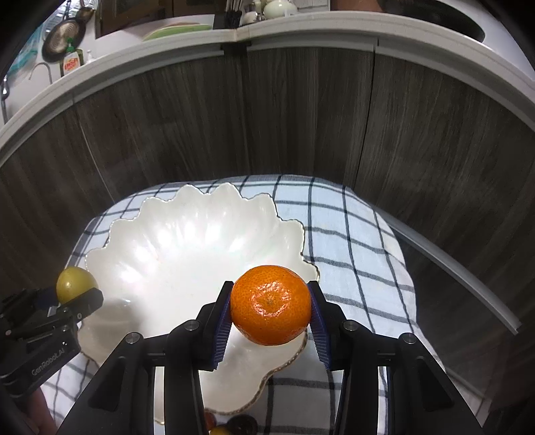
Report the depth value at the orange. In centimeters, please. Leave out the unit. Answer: 9.0
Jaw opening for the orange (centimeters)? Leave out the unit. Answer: 3.9
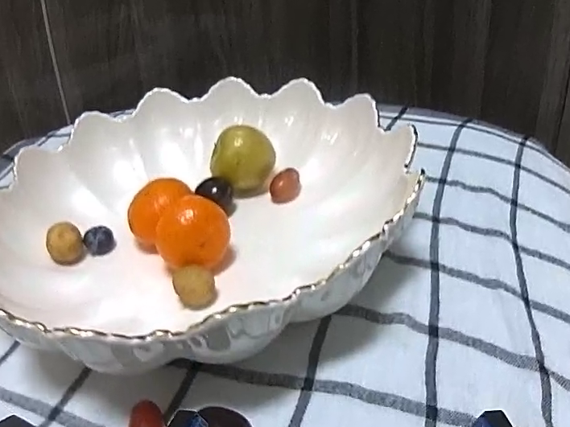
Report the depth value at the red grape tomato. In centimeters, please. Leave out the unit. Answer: 20.0
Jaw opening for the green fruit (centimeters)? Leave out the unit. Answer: 4.6
